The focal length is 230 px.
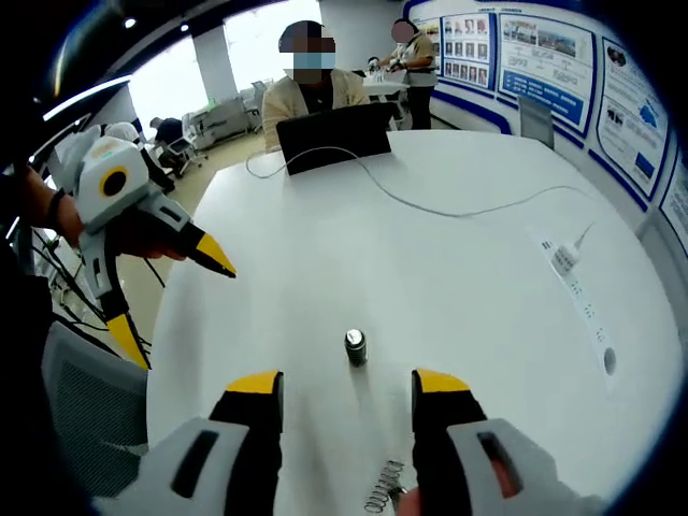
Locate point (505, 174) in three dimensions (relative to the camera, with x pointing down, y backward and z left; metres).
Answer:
(-0.200, -0.376, -0.343)

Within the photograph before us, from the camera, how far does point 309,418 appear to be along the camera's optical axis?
160 mm

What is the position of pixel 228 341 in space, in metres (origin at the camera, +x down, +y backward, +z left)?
(0.081, -0.211, 0.130)

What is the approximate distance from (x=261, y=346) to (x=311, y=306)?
0.220 feet

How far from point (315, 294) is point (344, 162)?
31.0 centimetres

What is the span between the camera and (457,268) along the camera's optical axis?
0.244m

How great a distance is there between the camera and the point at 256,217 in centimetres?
34.2

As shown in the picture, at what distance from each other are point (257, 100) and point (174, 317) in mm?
4000

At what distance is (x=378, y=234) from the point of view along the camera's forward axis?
0.946 ft

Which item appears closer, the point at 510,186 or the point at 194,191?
the point at 510,186

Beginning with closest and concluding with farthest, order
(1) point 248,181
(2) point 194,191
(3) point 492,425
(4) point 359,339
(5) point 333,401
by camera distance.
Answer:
1. (3) point 492,425
2. (4) point 359,339
3. (5) point 333,401
4. (1) point 248,181
5. (2) point 194,191

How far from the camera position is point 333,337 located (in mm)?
209

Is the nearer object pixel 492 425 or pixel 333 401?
pixel 492 425

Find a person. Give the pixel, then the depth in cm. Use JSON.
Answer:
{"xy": [311, 97], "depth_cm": 63.6}

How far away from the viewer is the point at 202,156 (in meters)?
2.910

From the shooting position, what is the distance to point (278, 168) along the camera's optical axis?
17.87 inches

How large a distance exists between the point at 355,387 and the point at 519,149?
0.761 metres

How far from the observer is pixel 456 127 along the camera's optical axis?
2.429m
